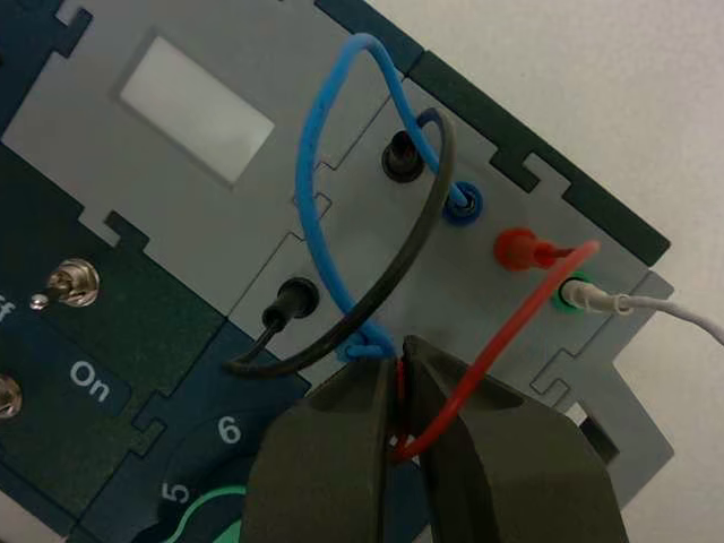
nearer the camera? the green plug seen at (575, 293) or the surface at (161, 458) green plug seen at (575, 293)
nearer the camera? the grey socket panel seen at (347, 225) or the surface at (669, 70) grey socket panel seen at (347, 225)
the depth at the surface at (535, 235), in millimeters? 149
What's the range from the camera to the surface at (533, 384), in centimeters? 15.6
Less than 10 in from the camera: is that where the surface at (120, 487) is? Yes
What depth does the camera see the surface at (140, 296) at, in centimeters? 16.5
